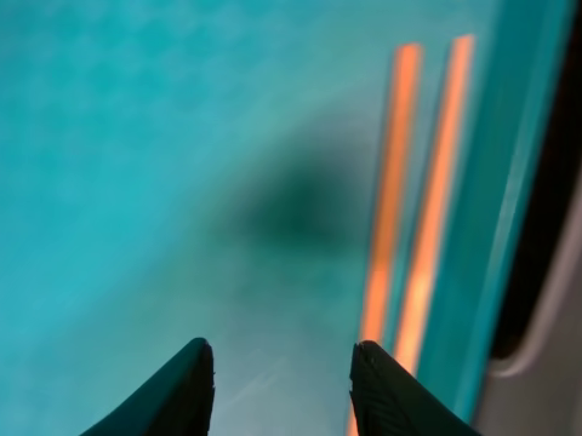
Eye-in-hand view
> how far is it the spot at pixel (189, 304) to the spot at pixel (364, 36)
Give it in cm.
Straight line: 11.9 cm.
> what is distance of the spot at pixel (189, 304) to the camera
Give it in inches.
Close to 6.0 in.
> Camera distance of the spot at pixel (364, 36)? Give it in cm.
The depth is 14.0 cm.
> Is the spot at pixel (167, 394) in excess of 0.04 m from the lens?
Yep
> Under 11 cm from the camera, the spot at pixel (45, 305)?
Nope
